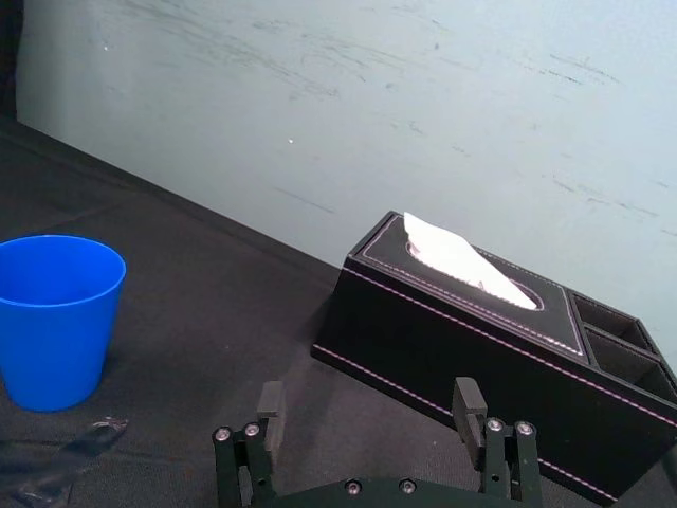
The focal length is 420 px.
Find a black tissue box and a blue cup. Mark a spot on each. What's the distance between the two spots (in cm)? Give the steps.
Black tissue box: pixel (572, 365), depth ~ 25.9 cm
Blue cup: pixel (59, 280), depth ~ 24.0 cm
Gap across the image ~ 31.4 cm
Depth gap = 25.9 - 24.0 = 1.9 cm
Distance = sqrt(gap across the image**2 + depth gap**2) = sqrt(31.4**2 + 1.9**2) = 31.5 cm
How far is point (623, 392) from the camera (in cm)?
25.4
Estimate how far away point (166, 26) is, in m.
0.705
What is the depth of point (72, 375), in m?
0.217
